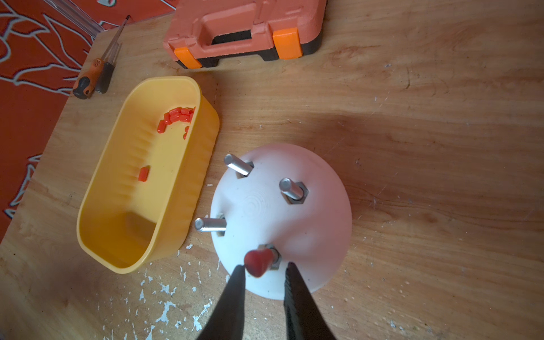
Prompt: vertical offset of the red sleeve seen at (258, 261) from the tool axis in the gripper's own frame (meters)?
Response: I'd say 0.015 m up.

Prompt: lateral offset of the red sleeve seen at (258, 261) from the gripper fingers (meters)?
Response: About 0.004 m to the left.

